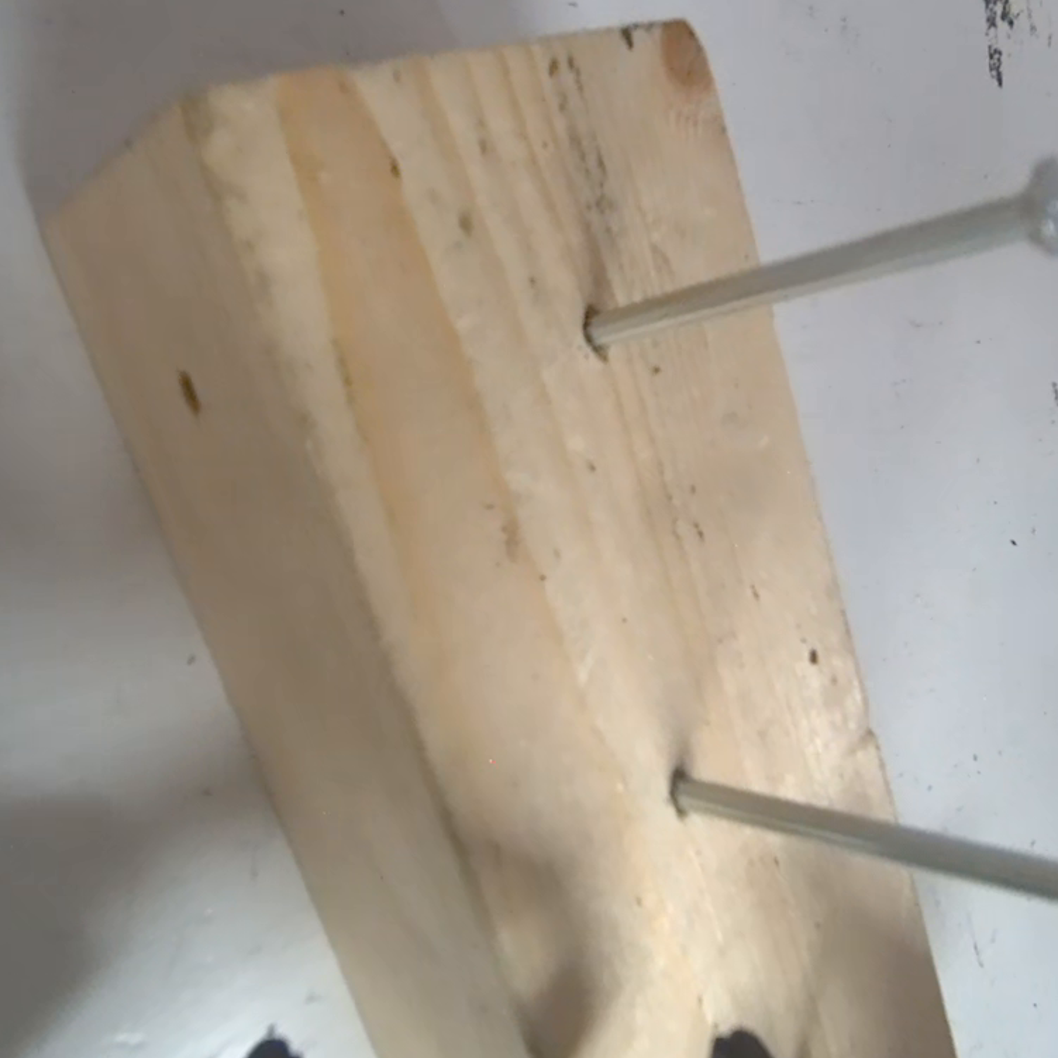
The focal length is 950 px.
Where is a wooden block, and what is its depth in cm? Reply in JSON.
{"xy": [502, 537], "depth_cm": 9.9}
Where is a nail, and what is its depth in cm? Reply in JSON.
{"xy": [727, 800], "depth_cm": 11.3}
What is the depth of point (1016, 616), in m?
0.295
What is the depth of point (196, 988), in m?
0.115
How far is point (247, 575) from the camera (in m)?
0.103
